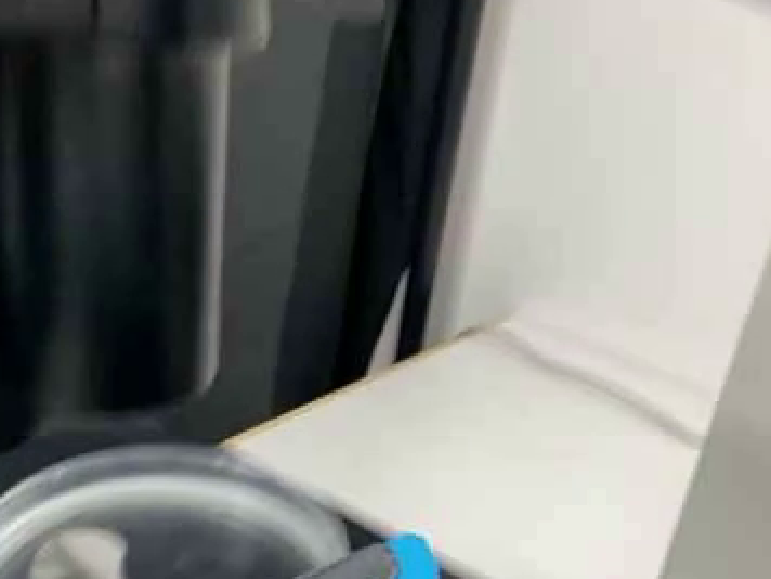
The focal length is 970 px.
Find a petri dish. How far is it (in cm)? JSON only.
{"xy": [120, 545], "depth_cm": 27.6}
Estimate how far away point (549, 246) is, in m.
0.979
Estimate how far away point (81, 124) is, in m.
0.161
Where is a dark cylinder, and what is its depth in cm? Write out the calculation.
Pixel: (100, 133)
Opposite edges: (83, 412), (98, 37)
Apparent size = √((98 - 83)² + (412 - 37)²) = 375 px
Actual size ≈ 6.8 cm
Distance = focal length × actual size / apparent size = 970 × 6.8 / 375 = 17.6 cm
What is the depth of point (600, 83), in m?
0.901
